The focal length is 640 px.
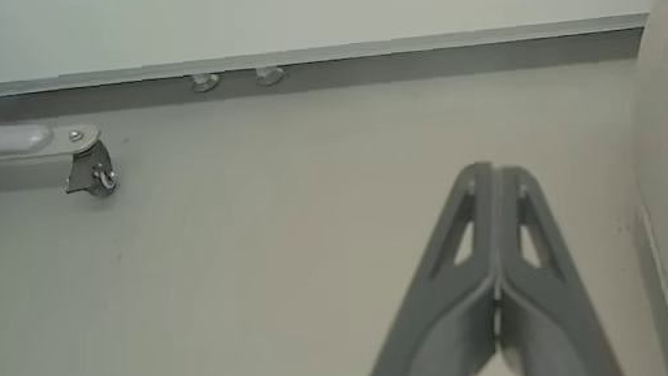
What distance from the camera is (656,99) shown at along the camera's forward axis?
0.391m

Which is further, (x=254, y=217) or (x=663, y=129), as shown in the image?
(x=254, y=217)

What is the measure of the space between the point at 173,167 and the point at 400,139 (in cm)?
30.3

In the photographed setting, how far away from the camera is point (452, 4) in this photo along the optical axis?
75.9 cm

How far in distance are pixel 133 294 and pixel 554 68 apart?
1.890 ft

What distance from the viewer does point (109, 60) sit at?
93.0 cm

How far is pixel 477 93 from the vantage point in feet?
2.708

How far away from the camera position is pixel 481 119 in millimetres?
790

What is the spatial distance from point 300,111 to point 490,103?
0.264 m

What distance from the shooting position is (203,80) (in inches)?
40.18

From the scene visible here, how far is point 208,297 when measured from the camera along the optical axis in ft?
2.362

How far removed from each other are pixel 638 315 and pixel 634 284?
0.034 meters

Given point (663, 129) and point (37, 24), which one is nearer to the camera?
point (663, 129)

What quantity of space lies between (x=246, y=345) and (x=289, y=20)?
1.309 ft

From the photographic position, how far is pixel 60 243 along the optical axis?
2.795 feet

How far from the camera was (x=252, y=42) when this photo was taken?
0.860 m

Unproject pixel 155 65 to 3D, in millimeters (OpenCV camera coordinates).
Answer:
(-232, -165, 922)

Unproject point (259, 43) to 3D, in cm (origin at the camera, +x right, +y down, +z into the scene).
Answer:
(-9.2, -18.8, 86.2)

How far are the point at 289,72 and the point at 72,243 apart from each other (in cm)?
36.7

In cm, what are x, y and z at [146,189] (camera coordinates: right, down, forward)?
(-23.1, -0.1, 88.1)
